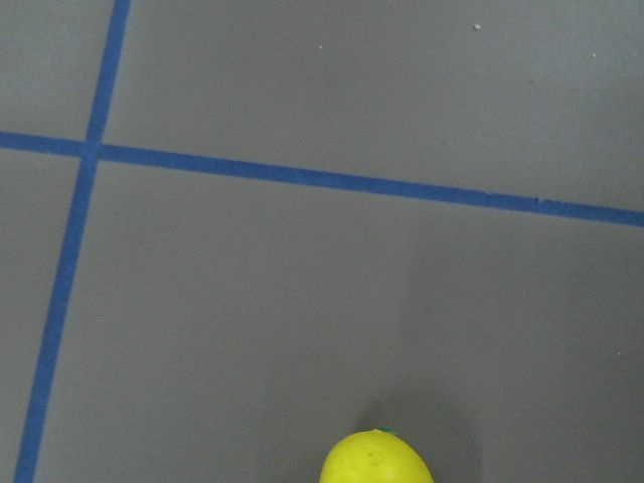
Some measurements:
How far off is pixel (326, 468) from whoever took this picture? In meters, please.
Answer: That's 0.226 meters.
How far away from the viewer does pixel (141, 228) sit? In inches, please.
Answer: Estimated at 10.6 inches.
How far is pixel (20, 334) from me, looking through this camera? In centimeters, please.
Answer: 25.6 centimeters from the camera.
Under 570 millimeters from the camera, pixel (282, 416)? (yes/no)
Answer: yes
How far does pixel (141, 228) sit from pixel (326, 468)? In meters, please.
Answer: approx 0.164 meters
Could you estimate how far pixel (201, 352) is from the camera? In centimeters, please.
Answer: Approximately 26.1 centimeters.
